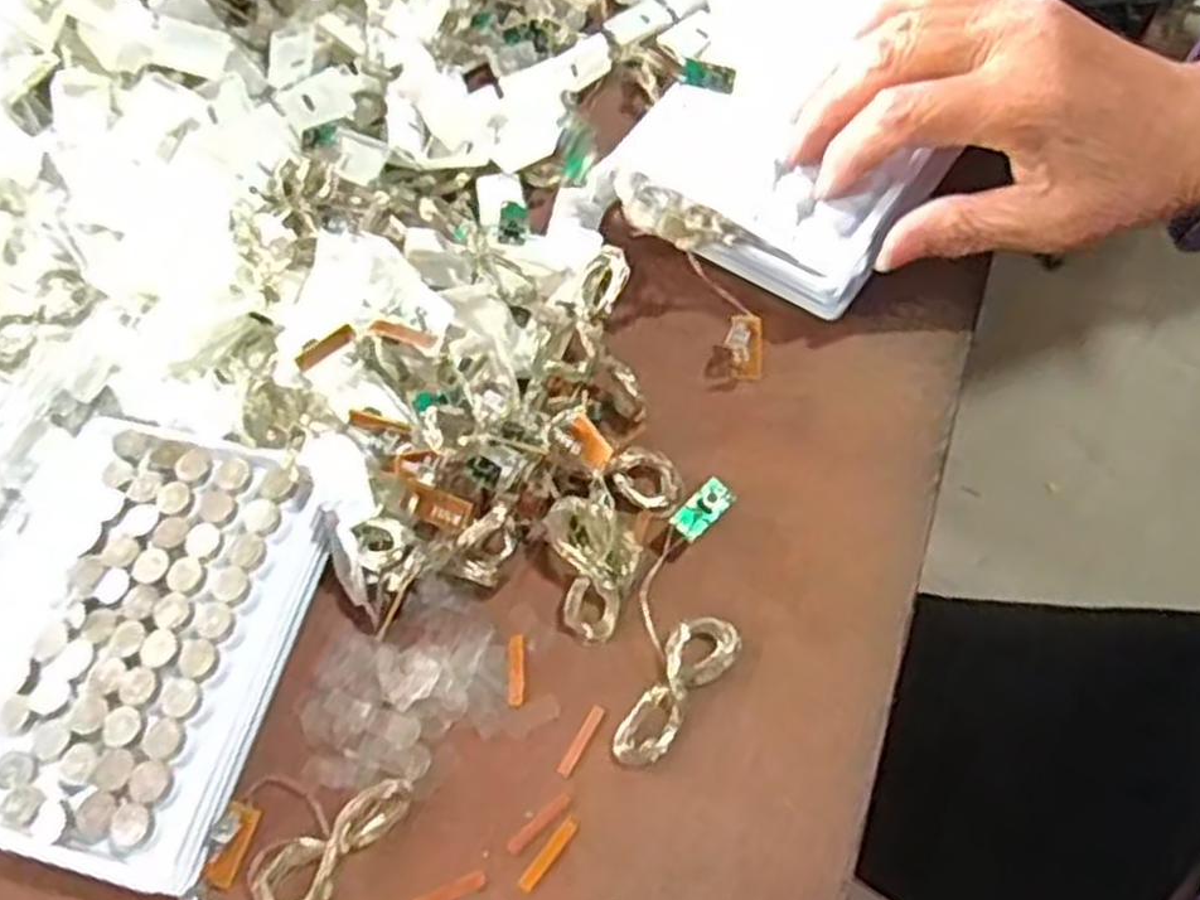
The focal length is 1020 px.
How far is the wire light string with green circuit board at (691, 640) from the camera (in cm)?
30.9
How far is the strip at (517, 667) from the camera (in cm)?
31.4
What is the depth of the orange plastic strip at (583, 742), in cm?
29.9
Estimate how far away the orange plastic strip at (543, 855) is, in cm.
28.5
